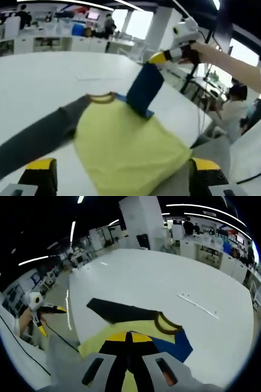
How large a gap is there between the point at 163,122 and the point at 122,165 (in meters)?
0.300

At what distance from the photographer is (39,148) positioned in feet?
0.770

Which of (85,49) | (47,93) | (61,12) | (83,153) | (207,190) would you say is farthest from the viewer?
(61,12)

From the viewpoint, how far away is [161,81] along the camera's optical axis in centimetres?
37.7

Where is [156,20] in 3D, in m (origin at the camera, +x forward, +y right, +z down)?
(4.011, 1.041, -2.983)

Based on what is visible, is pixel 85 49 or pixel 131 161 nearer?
pixel 131 161

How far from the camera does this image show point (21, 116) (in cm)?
28.5

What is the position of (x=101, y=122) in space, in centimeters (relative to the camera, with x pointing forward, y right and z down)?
(40.5, -9.8, 8.0)

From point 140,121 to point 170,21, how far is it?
4.574 m

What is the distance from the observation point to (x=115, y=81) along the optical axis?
2.373ft

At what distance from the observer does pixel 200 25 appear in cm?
392.8

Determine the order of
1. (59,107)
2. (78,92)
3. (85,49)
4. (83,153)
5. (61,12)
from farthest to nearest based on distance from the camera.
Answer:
(61,12) > (85,49) > (78,92) > (59,107) > (83,153)

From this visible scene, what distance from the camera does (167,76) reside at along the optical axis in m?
4.459

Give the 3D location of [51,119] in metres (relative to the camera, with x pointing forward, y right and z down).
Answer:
(0.332, -0.252, 0.063)

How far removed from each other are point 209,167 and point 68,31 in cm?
270.5

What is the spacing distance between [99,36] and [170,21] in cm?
284.7

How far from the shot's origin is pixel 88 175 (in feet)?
0.774

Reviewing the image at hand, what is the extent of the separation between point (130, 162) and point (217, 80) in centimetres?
380.3

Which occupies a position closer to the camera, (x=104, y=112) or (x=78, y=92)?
(x=104, y=112)

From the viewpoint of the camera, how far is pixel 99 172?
9.95 inches

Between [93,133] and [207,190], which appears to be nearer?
[207,190]

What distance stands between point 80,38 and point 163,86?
2023mm

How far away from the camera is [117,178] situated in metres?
0.255
